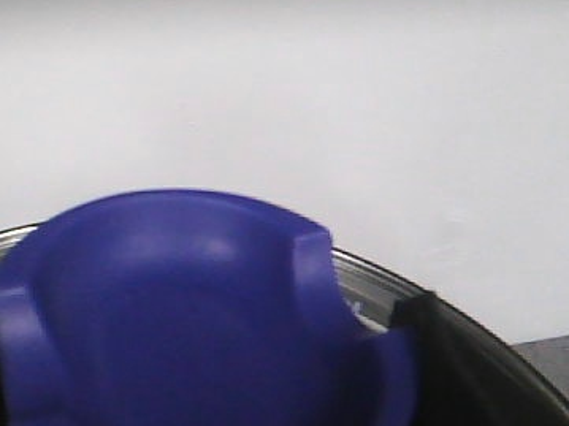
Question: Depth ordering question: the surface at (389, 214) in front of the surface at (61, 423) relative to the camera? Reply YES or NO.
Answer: NO

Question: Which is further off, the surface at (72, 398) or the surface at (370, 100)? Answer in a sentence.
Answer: The surface at (370, 100) is further away.

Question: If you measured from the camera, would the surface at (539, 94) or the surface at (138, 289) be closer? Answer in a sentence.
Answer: It looks like the surface at (138, 289) is nearer.

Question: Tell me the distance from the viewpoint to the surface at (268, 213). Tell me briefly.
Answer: About 12.9 cm.

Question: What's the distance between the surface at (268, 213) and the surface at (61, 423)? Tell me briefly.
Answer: Just about 4.8 cm.

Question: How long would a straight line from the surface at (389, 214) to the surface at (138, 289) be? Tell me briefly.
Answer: About 33.4 cm apart.

